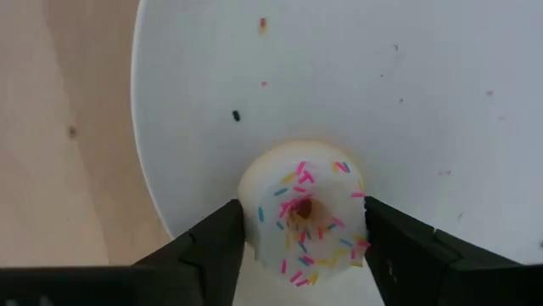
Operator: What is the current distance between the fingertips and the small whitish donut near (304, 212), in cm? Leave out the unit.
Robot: 1.5
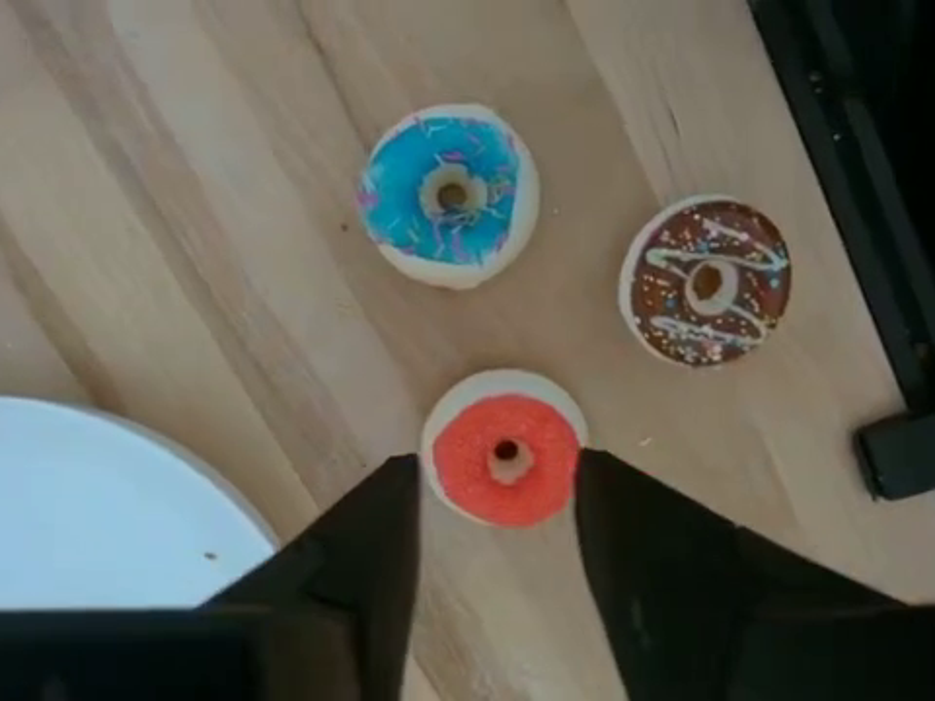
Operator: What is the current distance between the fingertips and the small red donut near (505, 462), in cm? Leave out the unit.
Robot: 7.7
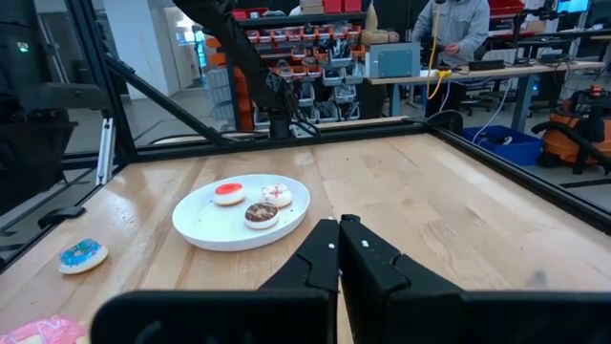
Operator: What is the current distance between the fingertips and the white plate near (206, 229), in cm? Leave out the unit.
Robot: 35.7
